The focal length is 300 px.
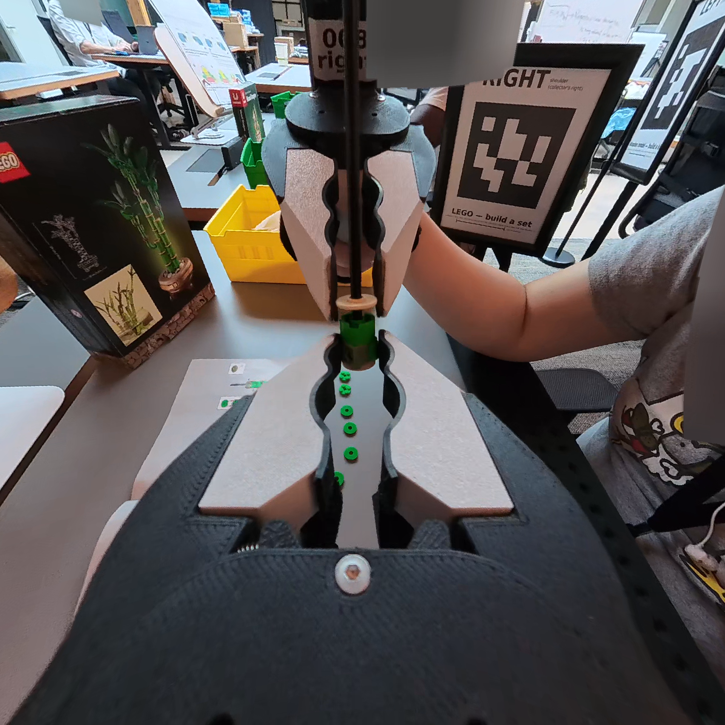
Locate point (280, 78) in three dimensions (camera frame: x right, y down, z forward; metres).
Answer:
(-0.454, -1.570, 1.680)

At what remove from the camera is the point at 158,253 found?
1.339 ft

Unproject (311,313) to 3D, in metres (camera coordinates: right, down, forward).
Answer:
(-0.086, -0.082, 0.512)

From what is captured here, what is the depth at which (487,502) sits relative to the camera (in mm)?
65

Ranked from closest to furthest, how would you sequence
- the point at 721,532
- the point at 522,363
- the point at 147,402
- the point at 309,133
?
the point at 309,133
the point at 721,532
the point at 147,402
the point at 522,363

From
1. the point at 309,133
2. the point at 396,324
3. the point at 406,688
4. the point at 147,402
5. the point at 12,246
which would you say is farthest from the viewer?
the point at 396,324

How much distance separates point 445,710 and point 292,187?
6.85 inches

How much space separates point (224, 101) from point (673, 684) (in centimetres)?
159.1

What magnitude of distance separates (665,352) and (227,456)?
39.5 cm

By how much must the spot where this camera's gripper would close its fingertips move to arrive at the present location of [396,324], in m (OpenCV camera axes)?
(0.057, -0.049, 0.350)

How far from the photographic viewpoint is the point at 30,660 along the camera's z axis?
8.80 inches

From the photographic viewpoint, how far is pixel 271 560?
0.052 m

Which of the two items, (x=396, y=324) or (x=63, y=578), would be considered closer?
(x=63, y=578)

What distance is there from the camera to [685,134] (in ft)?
4.323

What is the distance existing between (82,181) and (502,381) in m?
0.521

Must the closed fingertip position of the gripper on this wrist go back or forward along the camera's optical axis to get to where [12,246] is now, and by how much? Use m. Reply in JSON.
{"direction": "forward", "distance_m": 0.136}

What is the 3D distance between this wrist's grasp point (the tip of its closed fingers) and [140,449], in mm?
327

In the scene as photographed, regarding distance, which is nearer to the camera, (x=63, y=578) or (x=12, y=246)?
(x=63, y=578)

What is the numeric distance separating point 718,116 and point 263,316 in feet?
6.143

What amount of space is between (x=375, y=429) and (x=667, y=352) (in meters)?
0.301

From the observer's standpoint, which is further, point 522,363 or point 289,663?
point 522,363

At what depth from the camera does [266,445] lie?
0.078 meters

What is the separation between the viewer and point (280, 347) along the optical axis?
1.492ft

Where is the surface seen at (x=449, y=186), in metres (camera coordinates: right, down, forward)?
(0.177, -0.355, 0.615)

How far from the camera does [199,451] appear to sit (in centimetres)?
7.7

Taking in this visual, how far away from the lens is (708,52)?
0.522 metres

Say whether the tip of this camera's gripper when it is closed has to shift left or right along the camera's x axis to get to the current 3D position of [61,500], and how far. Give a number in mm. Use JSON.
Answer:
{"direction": "left", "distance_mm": 295}
